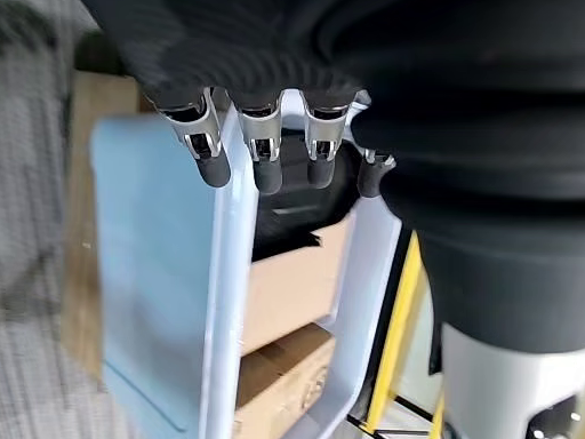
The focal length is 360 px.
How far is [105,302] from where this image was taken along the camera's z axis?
0.431 meters

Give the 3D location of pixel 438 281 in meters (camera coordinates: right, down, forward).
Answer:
(0.028, 0.012, 0.069)

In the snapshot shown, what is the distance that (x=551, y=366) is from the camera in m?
0.061

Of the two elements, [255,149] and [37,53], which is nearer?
[255,149]

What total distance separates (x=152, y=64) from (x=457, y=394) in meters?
0.101

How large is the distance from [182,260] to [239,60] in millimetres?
233

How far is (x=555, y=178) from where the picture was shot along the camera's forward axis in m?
0.051

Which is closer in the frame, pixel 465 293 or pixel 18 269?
pixel 465 293

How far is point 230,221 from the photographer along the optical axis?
0.246 metres

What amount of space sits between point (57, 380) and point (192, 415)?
40.9cm

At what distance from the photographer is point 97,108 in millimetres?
463

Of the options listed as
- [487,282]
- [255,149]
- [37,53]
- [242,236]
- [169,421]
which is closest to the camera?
[487,282]

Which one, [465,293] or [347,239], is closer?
[465,293]

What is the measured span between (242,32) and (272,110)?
56mm

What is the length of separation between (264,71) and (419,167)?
46 millimetres

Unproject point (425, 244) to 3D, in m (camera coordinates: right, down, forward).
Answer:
(0.026, 0.005, 0.069)

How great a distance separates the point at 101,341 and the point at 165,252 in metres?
0.240

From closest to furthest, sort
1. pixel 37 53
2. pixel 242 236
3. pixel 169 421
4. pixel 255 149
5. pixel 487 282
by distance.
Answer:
pixel 487 282 < pixel 255 149 < pixel 242 236 < pixel 169 421 < pixel 37 53

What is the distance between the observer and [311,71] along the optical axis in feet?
0.287

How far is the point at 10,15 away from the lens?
1.438 feet

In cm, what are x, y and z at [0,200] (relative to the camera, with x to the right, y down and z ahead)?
(-37.4, -2.3, 46.0)

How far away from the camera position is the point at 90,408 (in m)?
0.619

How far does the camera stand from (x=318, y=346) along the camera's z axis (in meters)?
0.482
